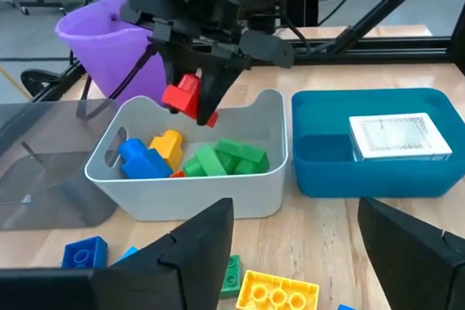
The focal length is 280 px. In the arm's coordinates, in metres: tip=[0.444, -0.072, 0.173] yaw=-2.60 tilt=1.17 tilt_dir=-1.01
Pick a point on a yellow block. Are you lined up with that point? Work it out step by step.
Yellow block: pixel (270, 291)
Spot straight below the gripper: below the picture
Offset right in the picture ≈ -0.013 m
Offset up in the picture ≈ 0.029 m
Picture right, in the arm's axes = (cos(yaw), sin(yaw)) = (cos(-2.60), sin(-2.60)) = (-0.857, -0.516)
Picture up, in the arm's axes = (-sin(yaw), cos(yaw)) = (0.516, -0.857)
Move = offset right × picture right + offset up × picture up = -0.013 × (-0.857, -0.516) + 0.029 × (0.516, -0.857) = (0.026, -0.018) m
Goal = tip + move = (0.444, -0.072) + (0.026, -0.018) = (0.470, -0.090) m
Length of the move = √(0.026² + (-0.018)²) = 0.032 m
Lined up (within 0.02 m)? 0.032 ≥ 0.02, so no
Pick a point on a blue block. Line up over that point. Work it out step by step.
Blue block: pixel (83, 254)
Spot straight below the gripper: below the picture
Offset right in the picture ≈ -0.196 m
Offset up in the picture ≈ 0.066 m
Picture right, in the arm's axes = (cos(yaw), sin(yaw)) = (cos(-2.60), sin(-2.60)) = (-0.857, -0.516)
Picture up, in the arm's axes = (-sin(yaw), cos(yaw)) = (0.516, -0.857)
Move = offset right × picture right + offset up × picture up = -0.196 × (-0.857, -0.516) + 0.066 × (0.516, -0.857) = (0.202, 0.045) m
Goal = tip + move = (0.444, -0.072) + (0.202, 0.045) = (0.646, -0.027) m
Length of the move = √(0.202² + 0.045²) = 0.207 m
Lined up to begin with (within 0.02 m)? 0.207 ≥ 0.02, so no
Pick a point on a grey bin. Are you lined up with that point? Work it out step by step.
Grey bin: pixel (189, 185)
Spot straight below the gripper: below the picture
Offset right in the picture ≈ -0.086 m
Offset up in the picture ≈ 0.101 m
Picture right, in the arm's axes = (cos(yaw), sin(yaw)) = (cos(-2.60), sin(-2.60)) = (-0.857, -0.516)
Picture up, in the arm's axes = (-sin(yaw), cos(yaw)) = (0.516, -0.857)
Move = offset right × picture right + offset up × picture up = -0.086 × (-0.857, -0.516) + 0.101 × (0.516, -0.857) = (0.126, -0.042) m
Goal = tip + move = (0.444, -0.072) + (0.126, -0.042) = (0.570, -0.114) m
Length of the move = √(0.126² + (-0.042)²) = 0.133 m
Lined up (within 0.02 m)? 0.133 ≥ 0.02, so no
